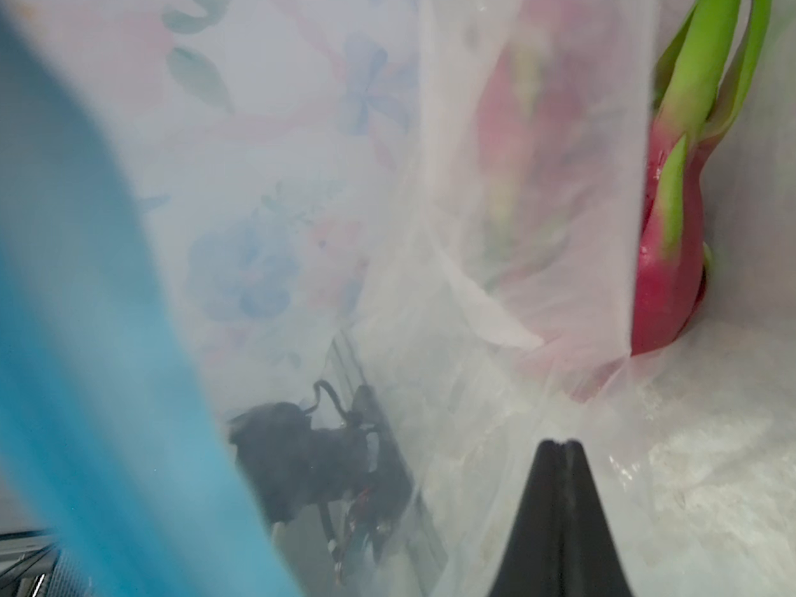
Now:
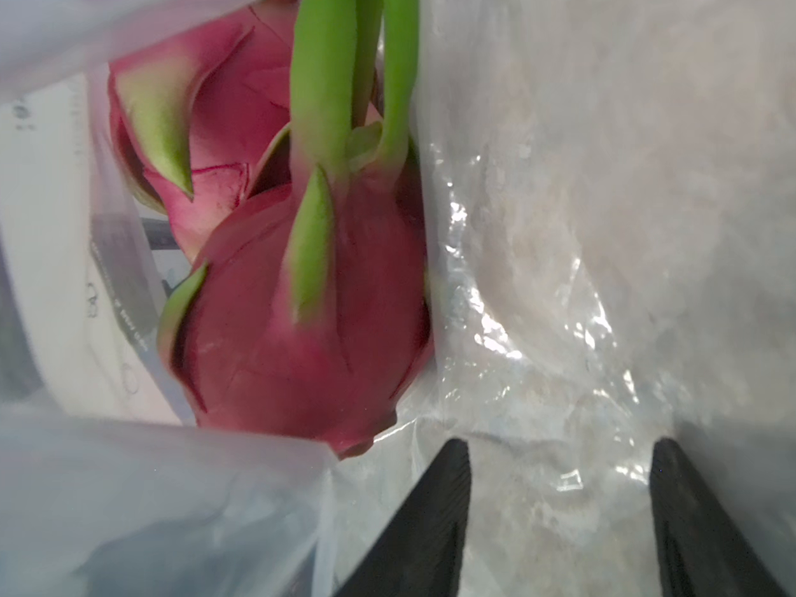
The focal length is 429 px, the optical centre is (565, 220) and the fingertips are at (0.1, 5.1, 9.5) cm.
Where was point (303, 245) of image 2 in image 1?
[671, 197]
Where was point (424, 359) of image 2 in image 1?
[696, 314]
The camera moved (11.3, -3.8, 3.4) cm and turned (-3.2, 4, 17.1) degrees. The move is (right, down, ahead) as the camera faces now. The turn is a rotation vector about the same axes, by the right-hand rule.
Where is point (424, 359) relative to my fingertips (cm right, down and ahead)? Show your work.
Match in image 1: (696, 314)
Lens distortion: small
With the camera's turn undone = (696, 314) rotated by (3.2, -4, -17.1) degrees = (681, 251)
Shift in x = 681 − 424 = 257 px
Pixels from centre = 681 − 565 = 116 px
Depth = (focal length × move right − pixels from centre × move ahead) / shift = (429 × 11.3 − 116 × 3.4) / 257 = (4847.7 − 394.4) / 257 = 4453.3 / 257 = 17.3 cm
Right of the camera ≈ -5.7 cm
Down from the camera ≈ 5.3 cm
From the fingertips = (right, down, depth) − fingertips = (-5.7, 5.3, 17.3) − (0.1, 5.1, 9.5) = (-5.8, 0.2, 7.8) cm
Between the fingers? no
